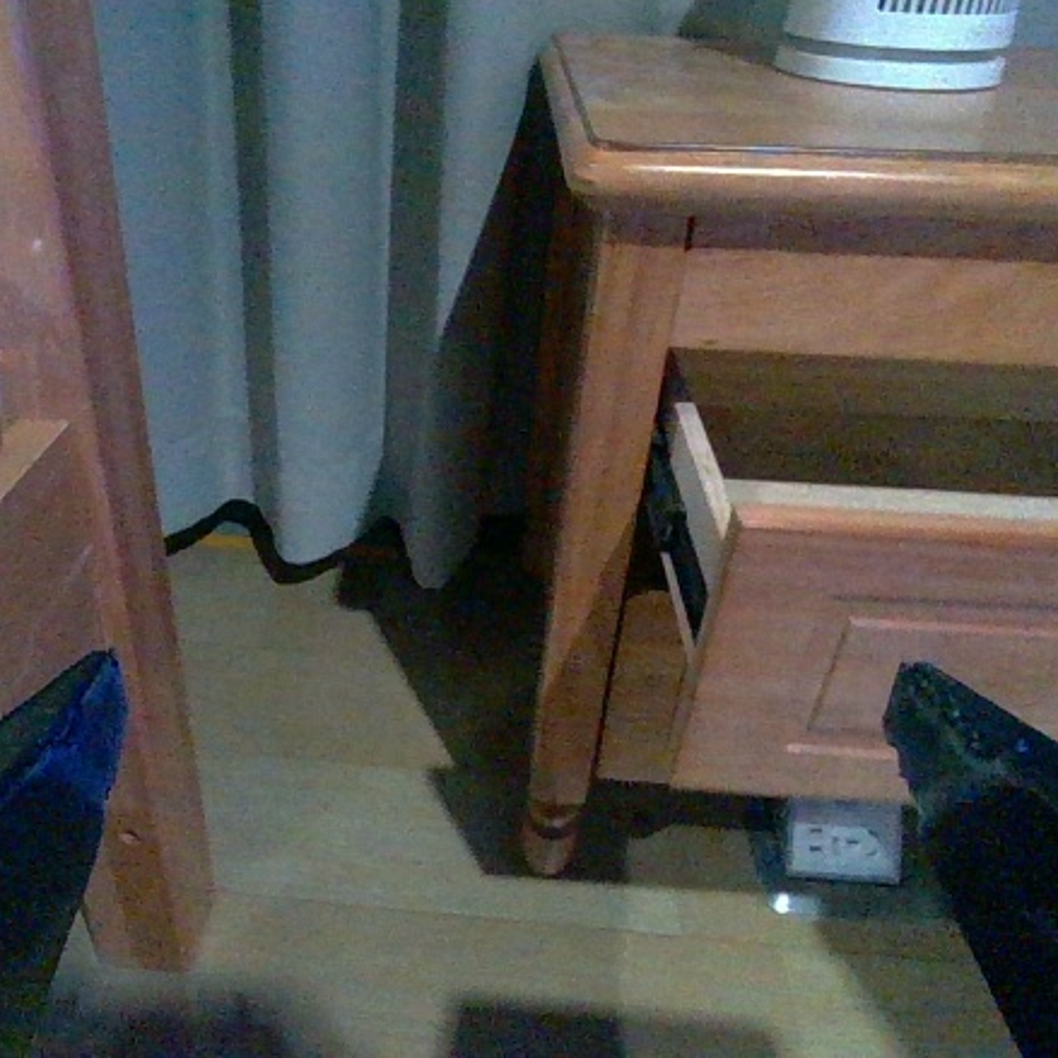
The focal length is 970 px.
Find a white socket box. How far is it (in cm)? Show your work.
Location: (839, 842)
Opposite edges: (783, 839), (901, 843)
Size in the image = √((901 − 783)² + (843 − 839)²) = 118 px
Real size ≈ 8.2 cm
Distance = focal length × real size / size in the image = 970 × 8.2 / 118 = 67.4 cm
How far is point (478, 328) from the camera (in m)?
0.761
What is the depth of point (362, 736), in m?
0.775
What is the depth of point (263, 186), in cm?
74.5
